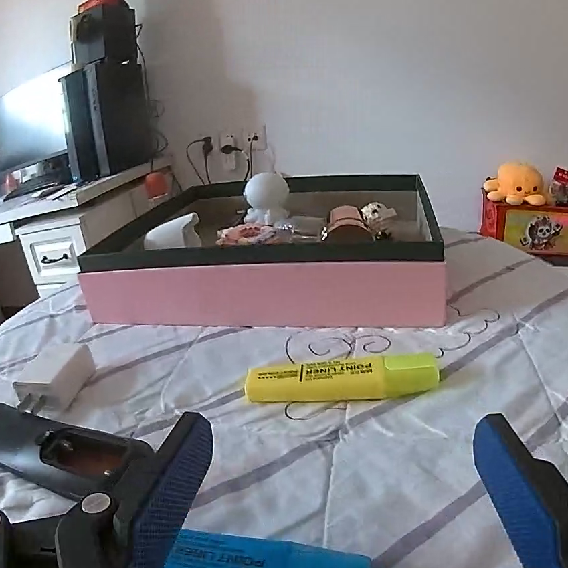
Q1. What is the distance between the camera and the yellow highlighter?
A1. 0.207 meters

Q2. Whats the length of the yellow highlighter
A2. 0.101 meters

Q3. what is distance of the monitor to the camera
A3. 1.142 meters

